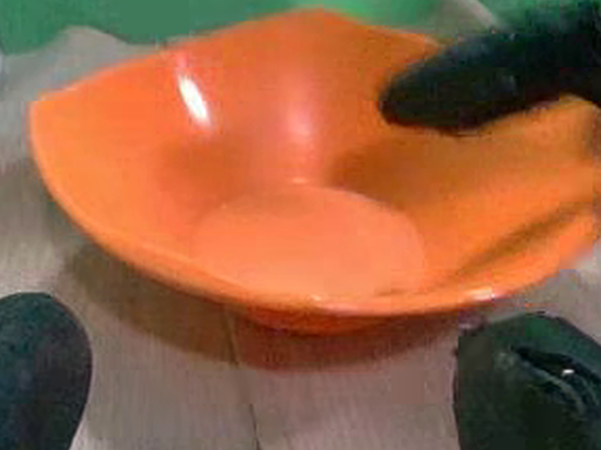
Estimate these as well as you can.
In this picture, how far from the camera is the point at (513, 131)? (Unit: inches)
~13.1 in.

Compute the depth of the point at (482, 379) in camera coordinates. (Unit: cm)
~9.5 cm.

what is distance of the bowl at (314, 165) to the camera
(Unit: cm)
~36.9 cm.

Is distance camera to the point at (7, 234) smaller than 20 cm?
No.

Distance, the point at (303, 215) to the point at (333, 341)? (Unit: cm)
~7.3 cm.

